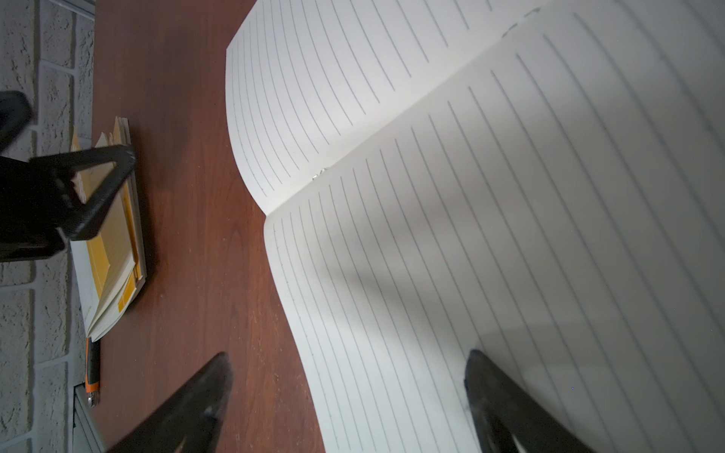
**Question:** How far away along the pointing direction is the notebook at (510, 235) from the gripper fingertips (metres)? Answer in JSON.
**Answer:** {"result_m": 0.015}

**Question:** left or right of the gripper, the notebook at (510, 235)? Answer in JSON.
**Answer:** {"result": "right"}

